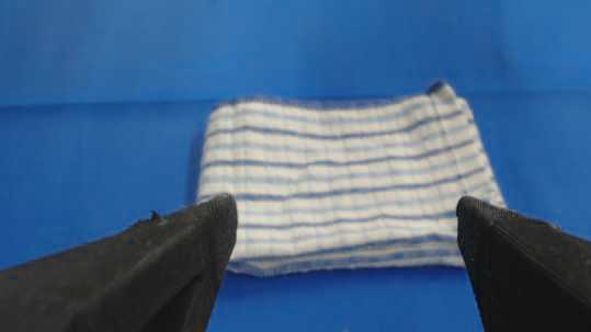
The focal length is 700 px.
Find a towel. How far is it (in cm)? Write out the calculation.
Pixel: (345, 184)
Edge pixels: (196, 195), (492, 172)
Span in pixels = sqrt((492 - 196)**2 + (195 - 172)**2) = 297 px
Physical span ~ 18.6 cm
Depth = focal length * physical span / span in pixels = 700 * 18.6 / 297 = 43.8 cm
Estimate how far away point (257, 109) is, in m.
0.469
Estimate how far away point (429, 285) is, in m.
0.398
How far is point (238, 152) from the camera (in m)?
0.448
